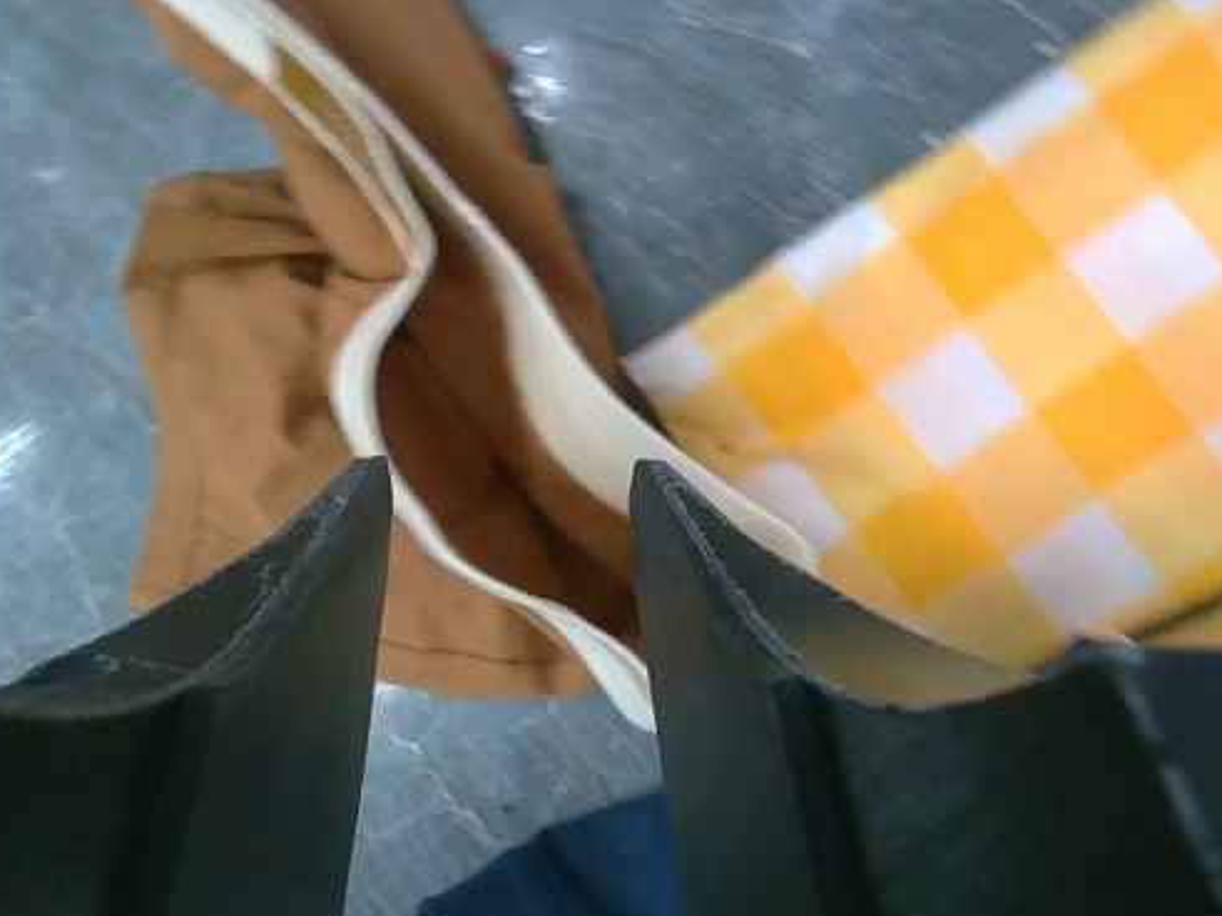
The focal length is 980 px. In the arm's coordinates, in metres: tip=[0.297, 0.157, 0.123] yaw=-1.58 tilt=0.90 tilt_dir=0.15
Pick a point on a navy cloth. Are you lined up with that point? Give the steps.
Navy cloth: at (591, 889)
Spot straight below the gripper: (582, 452)
Error right in the picture ≈ -0.002 m
Error up in the picture ≈ -0.115 m
Picture right, in the arm's axes = (cos(yaw), sin(yaw)) = (cos(-1.58), sin(-1.58)) = (-0.009, -1.000)
Picture up, in the arm's axes = (-sin(yaw), cos(yaw)) = (1.000, -0.009)
Move = error right × picture right + error up × picture up = -0.002 × (-0.009, -1.000) + (-0.115) × (1.000, -0.009) = (-0.115, 0.003) m
New position = tip + move = (0.297, 0.157) + (-0.115, 0.003) = (0.182, 0.160) m
Length of the move = √((-0.115)² + 0.003²) = 0.115 m
Lined up (within 0.02 m)? 0.115 ≥ 0.02, so no
